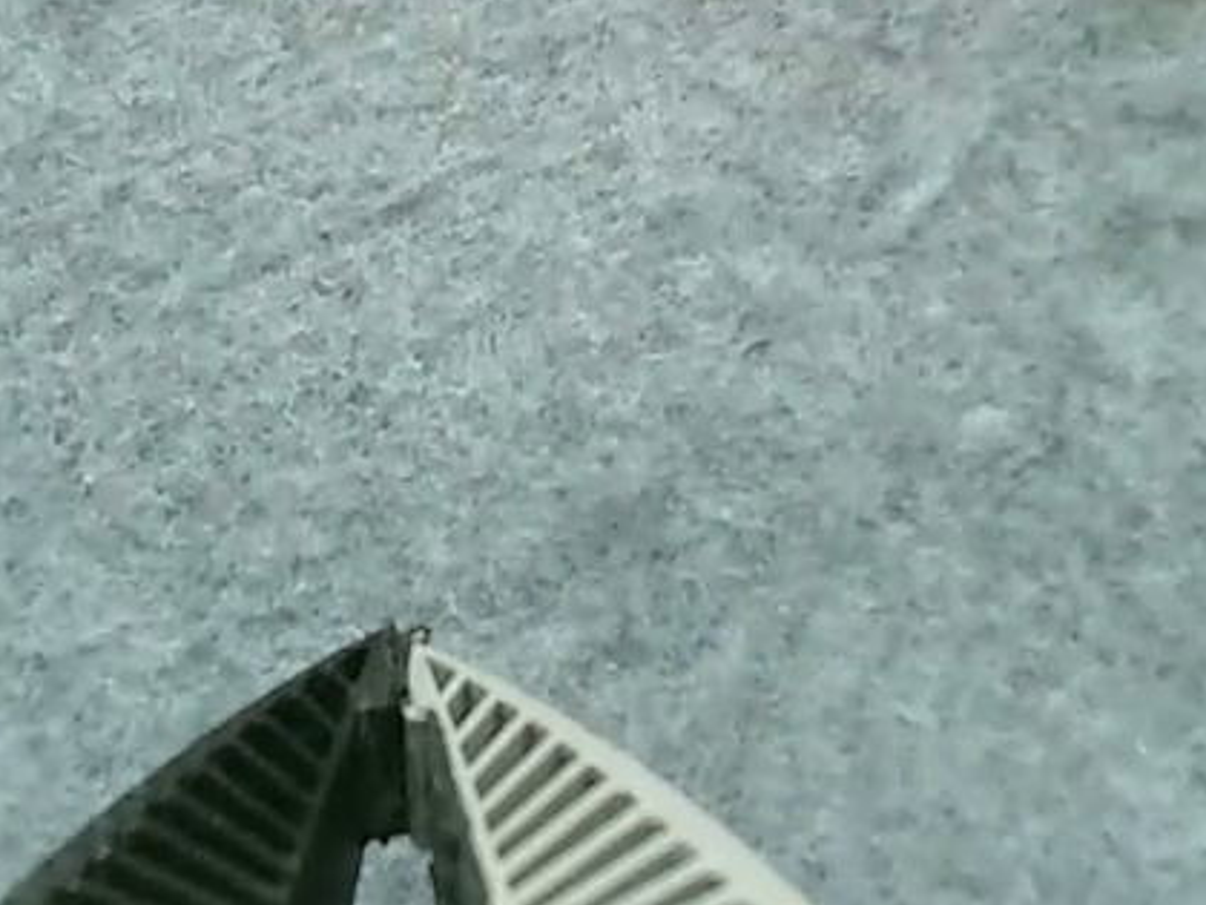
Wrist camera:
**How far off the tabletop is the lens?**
approx. 14.2 cm

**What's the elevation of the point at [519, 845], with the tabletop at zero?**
approx. 4.0 cm

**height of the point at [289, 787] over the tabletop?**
approx. 3.6 cm

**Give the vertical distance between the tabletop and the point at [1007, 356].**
approx. 0.0 cm

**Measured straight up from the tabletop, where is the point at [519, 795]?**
approx. 3.5 cm

